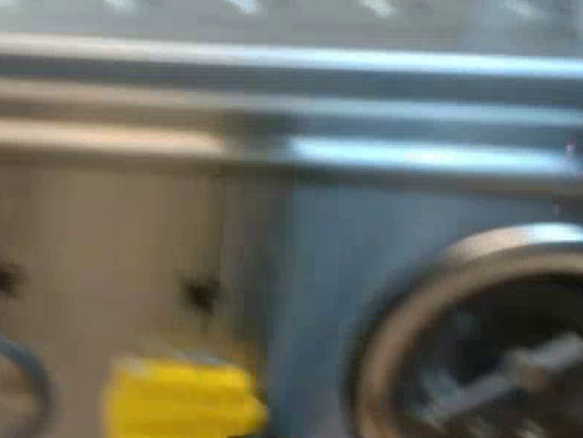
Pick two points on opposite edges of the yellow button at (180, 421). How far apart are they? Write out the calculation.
Physical span ≈ 2.2 cm
Opposite edges: (102, 421), (264, 421)
Span in pixels = 264 - 102 = 162 px
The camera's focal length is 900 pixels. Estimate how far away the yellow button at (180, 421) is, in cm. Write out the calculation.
Distance = focal length × physical span / span in pixels = 900 × 2.2 / 162 = 12.2 cm
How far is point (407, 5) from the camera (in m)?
0.109
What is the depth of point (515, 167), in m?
0.101
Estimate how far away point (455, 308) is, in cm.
11.4
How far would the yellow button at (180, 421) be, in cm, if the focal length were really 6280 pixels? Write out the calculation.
Distance = focal length × physical span / span in pixels = 6280 × 2.2 / 162 = 85.3 cm
